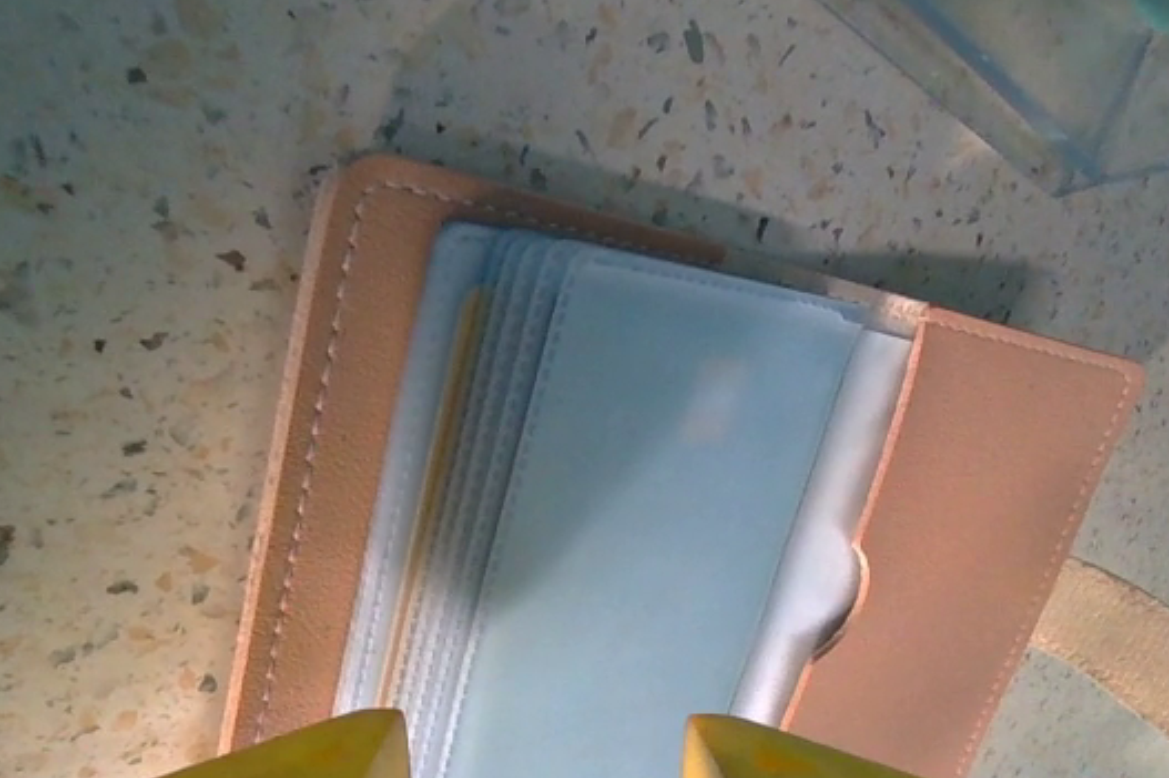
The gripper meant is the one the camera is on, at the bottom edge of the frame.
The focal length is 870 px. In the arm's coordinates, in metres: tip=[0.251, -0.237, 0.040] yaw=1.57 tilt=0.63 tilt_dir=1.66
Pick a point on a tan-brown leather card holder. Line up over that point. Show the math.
Tan-brown leather card holder: pixel (1008, 422)
Spot straight below the gripper: (464, 677)
Gap right in the picture ≈ 0.107 m
Gap up in the picture ≈ 0.010 m
Picture right, in the arm's axes = (cos(yaw), sin(yaw)) = (cos(1.57), sin(1.57)) = (0.001, 1.000)
Picture up, in the arm's axes = (-sin(yaw), cos(yaw)) = (-1.000, 0.001)
Move = gap right × picture right + gap up × picture up = 0.107 × (0.001, 1.000) + 0.010 × (-1.000, 0.001) = (-0.010, 0.107) m
New position = tip + move = (0.251, -0.237) + (-0.010, 0.107) = (0.241, -0.130) m
Distance to move = √((-0.010)² + 0.107²) = 0.107 m
Already lined up (within 0.02 m)? 0.107 ≥ 0.02, so no
